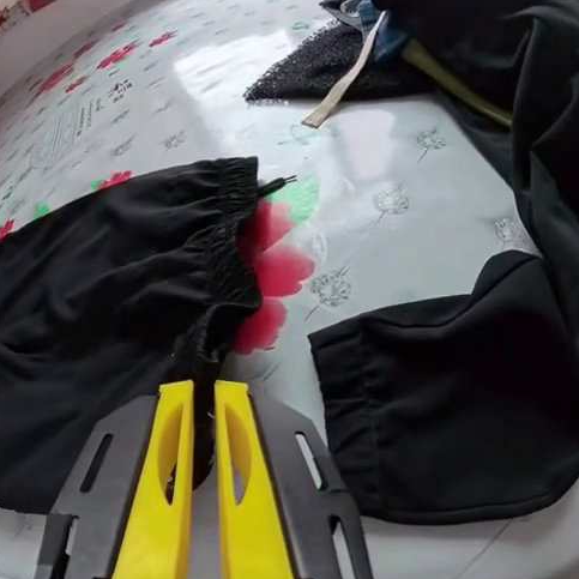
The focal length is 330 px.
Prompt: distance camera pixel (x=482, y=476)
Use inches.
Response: 9.0 in

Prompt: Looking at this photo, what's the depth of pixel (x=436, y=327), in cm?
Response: 29.1 cm

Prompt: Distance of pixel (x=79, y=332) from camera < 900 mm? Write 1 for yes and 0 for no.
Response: 1

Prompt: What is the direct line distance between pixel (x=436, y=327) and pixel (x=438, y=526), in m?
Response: 0.165 m

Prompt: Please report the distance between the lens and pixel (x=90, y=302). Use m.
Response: 0.378 m

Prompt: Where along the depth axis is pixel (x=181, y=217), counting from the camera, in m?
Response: 0.426 m

